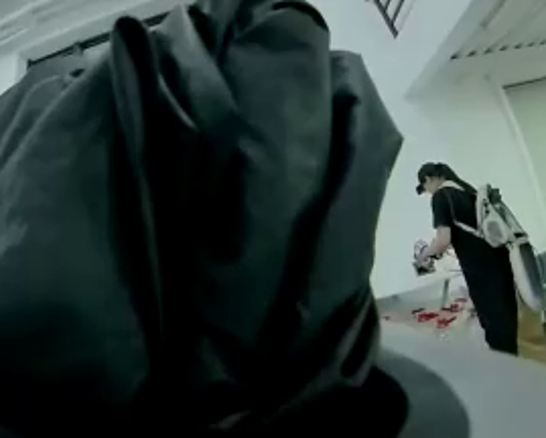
Question: Between the point at [151, 1] and the point at [370, 3], how far is it in cm? Just the number.
Answer: 275

Question: Distance from camera to the point at [23, 5] minus distance to the point at [453, 37]: what is it in cm? Just the number.
Answer: 67

Question: Any idea how far the point at [398, 177] is from the point at [23, 5] in cm? Just the number.
Answer: 545

Question: Where along the depth axis is the point at [398, 177], counting from the camera in cm? Just the number.
Answer: 294

Question: Give the depth of the point at [151, 1] relative to the camera. I need it in cm. Just the number.
Answer: 311

Question: Estimate the distance that separates the point at [453, 37] and the point at [7, 43]. I need it in cm. Just the number.
Answer: 564

